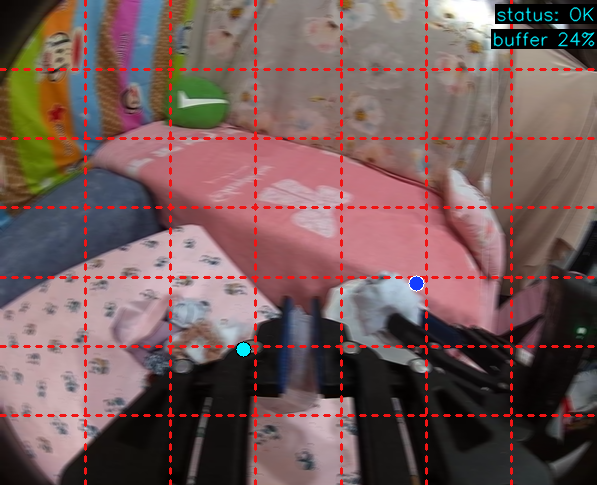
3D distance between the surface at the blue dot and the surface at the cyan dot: 0.484m
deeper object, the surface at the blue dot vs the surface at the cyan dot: The surface at the blue dot
